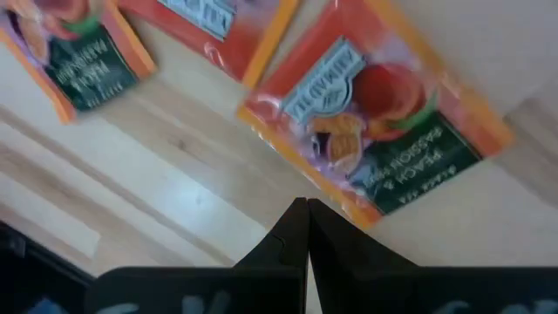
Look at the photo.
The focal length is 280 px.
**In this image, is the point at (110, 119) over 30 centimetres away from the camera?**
nope

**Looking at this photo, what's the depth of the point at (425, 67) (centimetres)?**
The depth is 8.8 centimetres.

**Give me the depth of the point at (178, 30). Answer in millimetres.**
107 millimetres.

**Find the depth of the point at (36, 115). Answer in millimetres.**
Estimated at 147 millimetres.

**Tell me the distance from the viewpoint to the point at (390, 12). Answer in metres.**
Close to 0.085 metres.

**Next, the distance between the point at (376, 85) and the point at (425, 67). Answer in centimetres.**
Looks like 1.5 centimetres.

